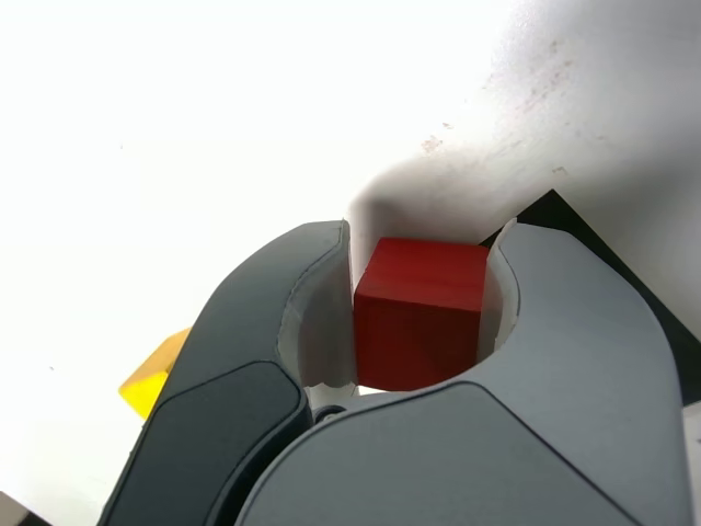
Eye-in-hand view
Report the depth difference of the yellow cube near (153,373) with respect to the red cube near (418,312). Measure in meters. No need to be exact. Tell me briefly.
=> It's 0.07 m farther away.
Distance of the surface at (441,223) from the lens? Measure in meters. No need to be exact. Tell me briefly.
=> It's about 0.16 m away.
Say whether the surface at (420,310) is located less than 0.064 m from the camera that shot this. Yes or no?
=> no
Report the depth value at the surface at (500,364). Measure in meters. No need to be exact. Tell me briefly.
=> Somewhere near 0.07 m.
Which of the two, the surface at (390,203) or the surface at (380,309), is further from the camera? Tell me briefly.
=> The surface at (390,203), I'd say.
